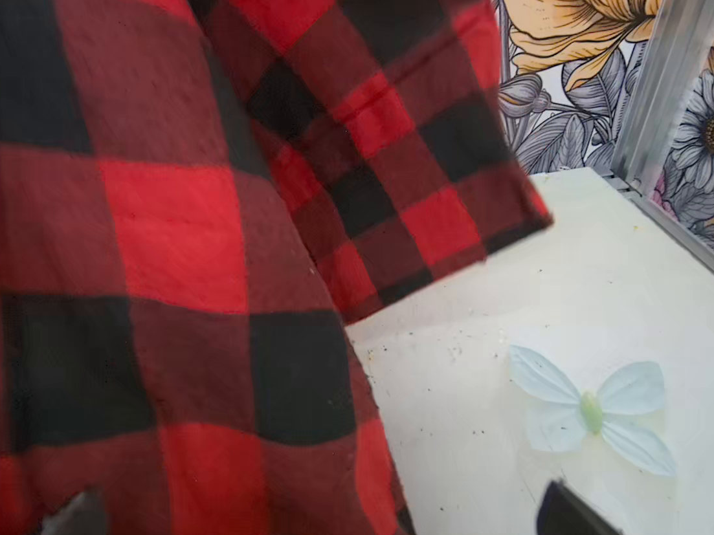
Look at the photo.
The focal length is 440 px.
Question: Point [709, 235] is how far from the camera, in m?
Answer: Around 0.50 meters.

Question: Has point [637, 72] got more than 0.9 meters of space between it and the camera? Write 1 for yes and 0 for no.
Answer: 0

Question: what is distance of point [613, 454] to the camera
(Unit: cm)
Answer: Around 30 centimeters.

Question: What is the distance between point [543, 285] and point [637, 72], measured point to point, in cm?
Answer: Around 29 centimeters.

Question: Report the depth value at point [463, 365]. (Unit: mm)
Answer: Around 351 millimeters.

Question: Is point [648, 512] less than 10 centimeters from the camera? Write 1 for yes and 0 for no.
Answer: 0

